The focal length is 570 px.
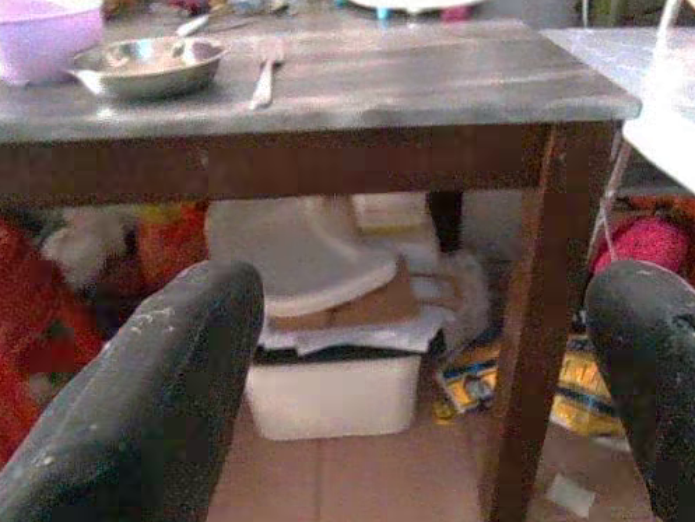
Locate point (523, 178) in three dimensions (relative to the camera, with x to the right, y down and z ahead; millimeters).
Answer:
(165, -77, 520)

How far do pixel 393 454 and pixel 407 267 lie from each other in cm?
34.1

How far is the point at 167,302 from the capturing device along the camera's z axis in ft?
0.262

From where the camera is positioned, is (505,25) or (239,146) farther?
(505,25)

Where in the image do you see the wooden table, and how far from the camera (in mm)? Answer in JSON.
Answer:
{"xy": [291, 93], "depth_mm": 504}

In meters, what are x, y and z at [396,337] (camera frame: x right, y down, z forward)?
(0.081, 0.125, 0.926)

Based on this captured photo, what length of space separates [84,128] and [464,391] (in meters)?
0.779

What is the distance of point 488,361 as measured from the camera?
103.8 centimetres

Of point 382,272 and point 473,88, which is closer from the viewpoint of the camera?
point 473,88

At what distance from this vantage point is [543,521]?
0.914 m

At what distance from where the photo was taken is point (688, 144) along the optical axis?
1.373 feet

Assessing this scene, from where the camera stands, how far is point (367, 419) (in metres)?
1.026

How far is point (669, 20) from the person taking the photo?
0.747 metres

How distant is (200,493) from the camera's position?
7.5cm

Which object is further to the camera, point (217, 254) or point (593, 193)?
point (217, 254)

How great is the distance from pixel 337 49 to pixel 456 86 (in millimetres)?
188

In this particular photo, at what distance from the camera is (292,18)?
2.605ft

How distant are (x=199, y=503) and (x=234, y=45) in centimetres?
67.0
